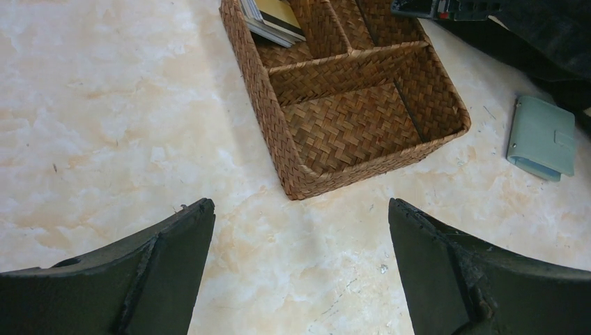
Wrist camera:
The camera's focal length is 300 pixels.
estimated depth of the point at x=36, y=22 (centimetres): 31.6
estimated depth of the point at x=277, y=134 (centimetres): 27.4
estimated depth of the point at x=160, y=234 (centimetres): 9.7
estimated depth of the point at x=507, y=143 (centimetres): 40.4
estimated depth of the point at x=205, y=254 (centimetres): 13.5
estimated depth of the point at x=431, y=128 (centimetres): 35.6
